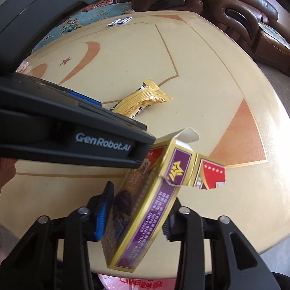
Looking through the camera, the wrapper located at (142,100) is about 14 cm away.
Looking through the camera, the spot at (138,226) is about 7 cm away.
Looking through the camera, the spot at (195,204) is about 12 cm away.
